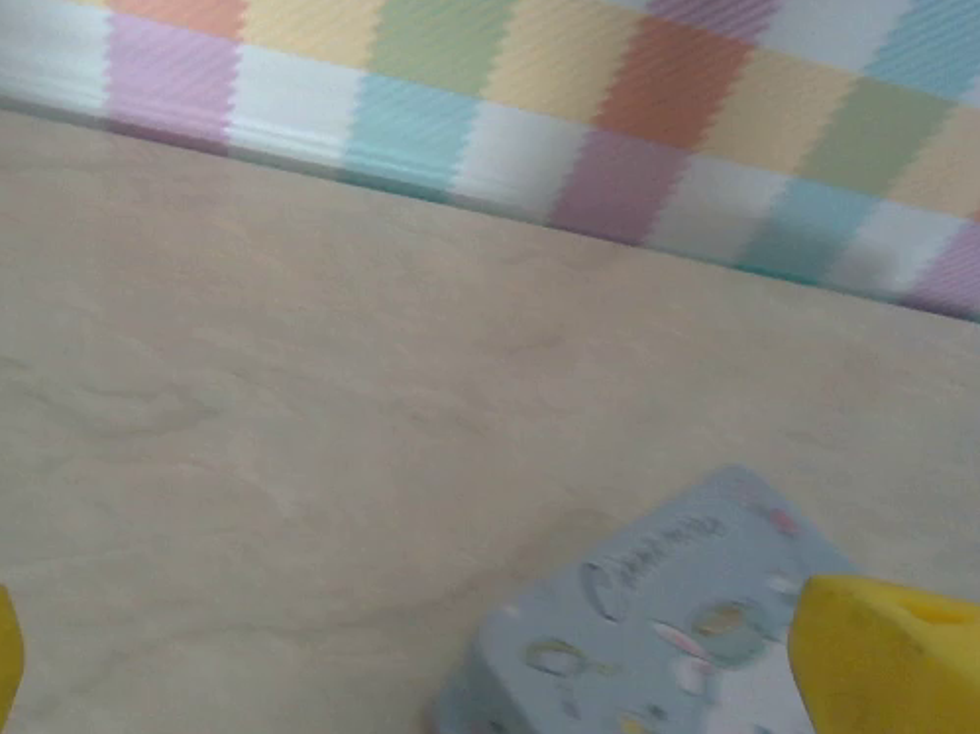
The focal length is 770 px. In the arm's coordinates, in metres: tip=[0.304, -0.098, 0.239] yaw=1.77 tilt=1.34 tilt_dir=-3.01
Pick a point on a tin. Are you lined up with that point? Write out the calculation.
Tin: pixel (664, 640)
Where the gripper would land, going straight down: below the picture
Offset right in the picture ≈ 0.141 m
Offset up in the picture ≈ 0.090 m
Picture right, in the arm's axes = (cos(yaw), sin(yaw)) = (cos(1.77), sin(1.77)) = (-0.198, 0.980)
Picture up, in the arm's axes = (-sin(yaw), cos(yaw)) = (-0.980, -0.198)
Move = offset right × picture right + offset up × picture up = 0.141 × (-0.198, 0.980) + 0.090 × (-0.980, -0.198) = (-0.116, 0.120) m
Goal = tip + move = (0.304, -0.098) + (-0.116, 0.120) = (0.188, 0.022) m
Length of the move = √((-0.116)² + 0.120²) = 0.167 m
Lined up (within 0.02 m)? 0.167 ≥ 0.02, so no
